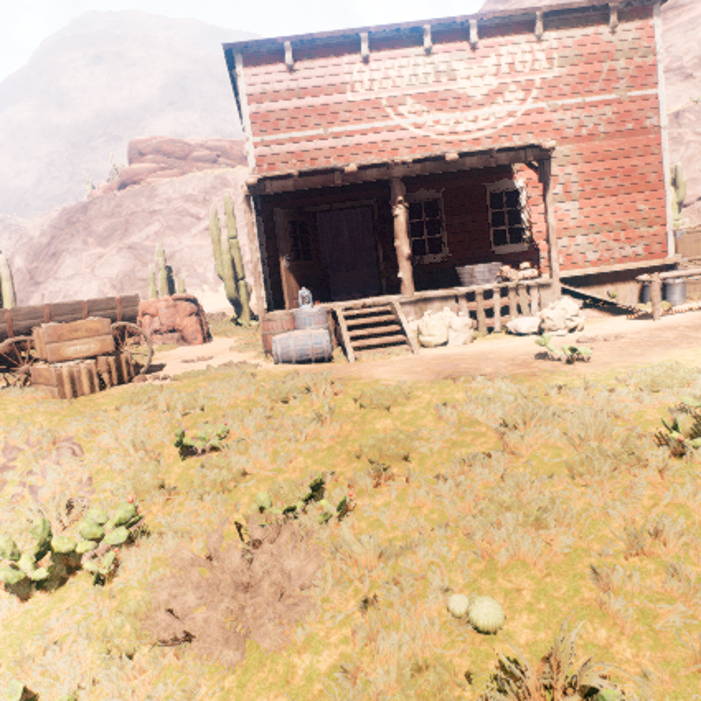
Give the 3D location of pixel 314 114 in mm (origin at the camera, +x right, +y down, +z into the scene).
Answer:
(-900, -5585, 12283)

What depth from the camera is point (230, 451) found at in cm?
602

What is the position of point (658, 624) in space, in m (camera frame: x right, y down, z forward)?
(1.84, 1.65, 3.46)

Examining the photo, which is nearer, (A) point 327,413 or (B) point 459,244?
(A) point 327,413

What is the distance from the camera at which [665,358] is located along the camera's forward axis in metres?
7.68

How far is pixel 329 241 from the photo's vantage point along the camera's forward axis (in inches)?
807

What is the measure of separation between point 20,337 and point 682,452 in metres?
9.24

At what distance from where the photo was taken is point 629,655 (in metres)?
3.40

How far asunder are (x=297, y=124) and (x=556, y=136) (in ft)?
20.4

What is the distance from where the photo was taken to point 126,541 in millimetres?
4983

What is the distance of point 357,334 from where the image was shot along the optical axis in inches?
399

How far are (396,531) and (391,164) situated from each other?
7.87m

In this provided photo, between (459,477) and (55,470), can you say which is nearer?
(459,477)

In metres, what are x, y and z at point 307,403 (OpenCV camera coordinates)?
(-0.60, 0.69, 7.04)

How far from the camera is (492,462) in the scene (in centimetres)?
534

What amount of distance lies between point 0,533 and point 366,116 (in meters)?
11.1

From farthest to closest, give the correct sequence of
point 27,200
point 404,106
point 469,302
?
point 27,200 > point 404,106 > point 469,302

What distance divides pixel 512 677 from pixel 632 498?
6.28ft

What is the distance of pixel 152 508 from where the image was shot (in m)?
5.45

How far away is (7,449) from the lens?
21.1 ft

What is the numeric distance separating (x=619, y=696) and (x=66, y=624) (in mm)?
3985

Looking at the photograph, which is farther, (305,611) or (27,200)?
(27,200)

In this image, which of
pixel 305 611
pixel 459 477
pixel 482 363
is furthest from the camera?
pixel 482 363
